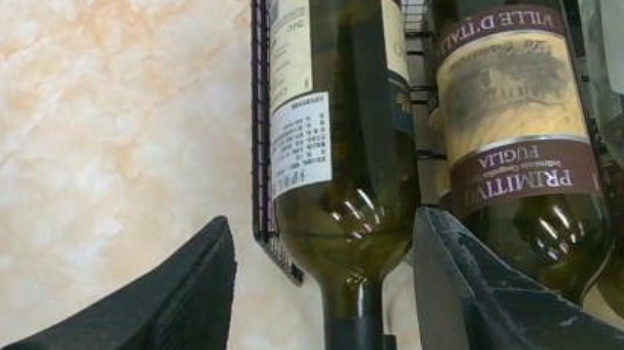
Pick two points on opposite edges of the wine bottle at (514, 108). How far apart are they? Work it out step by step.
Physical size ≈ 6.7 cm
Opposite edges: (442, 124), (578, 95)
Apparent size = √((578 - 442)² + (124 - 95)²) = 139 px
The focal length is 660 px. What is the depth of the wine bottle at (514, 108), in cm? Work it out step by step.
Depth = focal length × physical size / apparent size = 660 × 6.7 / 139 = 31.8 cm
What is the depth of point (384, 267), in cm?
30.8
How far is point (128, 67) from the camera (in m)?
0.54
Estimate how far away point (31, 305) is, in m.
0.47
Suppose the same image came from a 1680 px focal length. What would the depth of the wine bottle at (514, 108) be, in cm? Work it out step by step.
Depth = focal length × physical size / apparent size = 1680 × 6.7 / 139 = 81.0 cm
